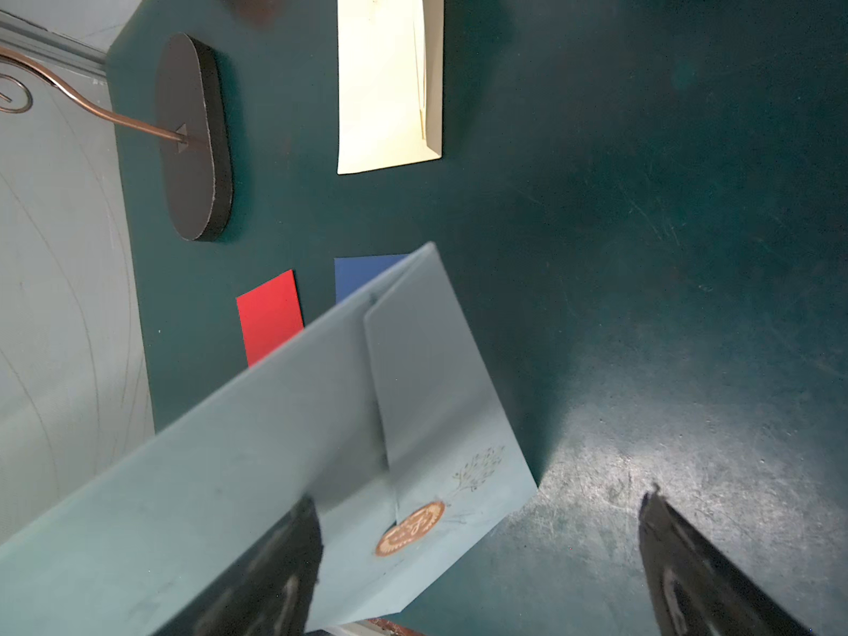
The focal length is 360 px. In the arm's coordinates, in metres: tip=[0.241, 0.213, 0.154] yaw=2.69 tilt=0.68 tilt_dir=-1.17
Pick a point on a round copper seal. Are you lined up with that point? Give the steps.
Round copper seal: pixel (408, 532)
Where the gripper would land if lowered straight down: (599, 399)
Offset right in the picture ≈ -0.053 m
Offset up in the picture ≈ -0.037 m
Picture right, in the arm's axes = (cos(yaw), sin(yaw)) = (cos(2.69), sin(2.69)) = (-0.900, 0.436)
Picture up, in the arm's axes = (-sin(yaw), cos(yaw)) = (-0.436, -0.900)
Move = offset right × picture right + offset up × picture up = -0.053 × (-0.900, 0.436) + (-0.037) × (-0.436, -0.900) = (0.064, 0.010) m
New position = tip + move = (0.241, 0.213) + (0.064, 0.010) = (0.305, 0.223) m
Distance to move = √(0.064² + 0.010²) = 0.065 m
Lined up (within 0.02 m)? 0.065 ≥ 0.02, so no
